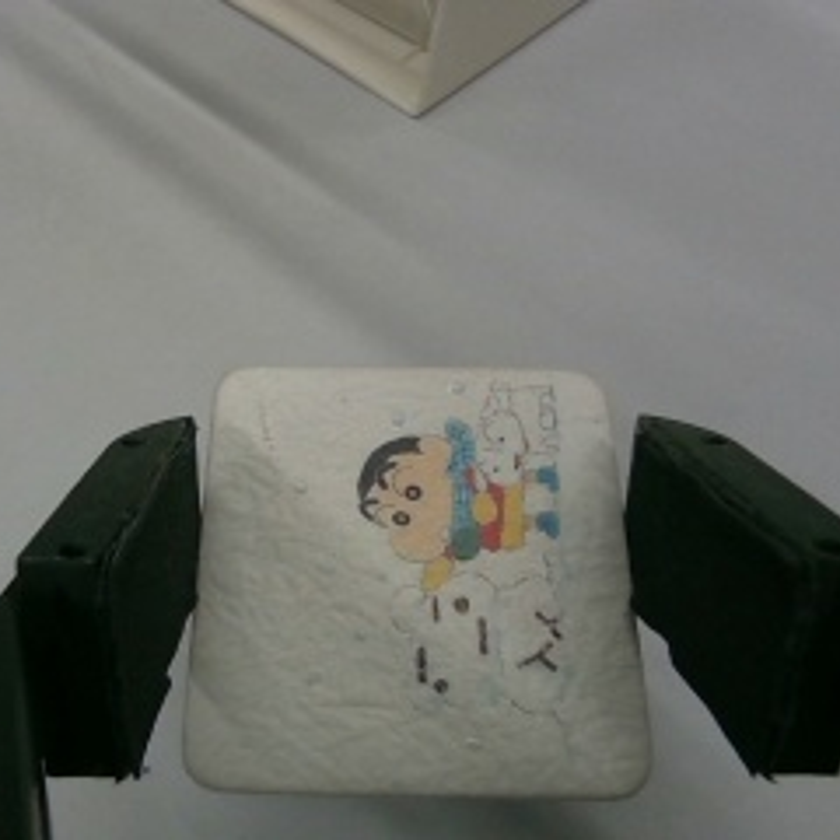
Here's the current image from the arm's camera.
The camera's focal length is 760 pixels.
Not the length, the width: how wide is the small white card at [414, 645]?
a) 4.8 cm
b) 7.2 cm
a) 4.8 cm
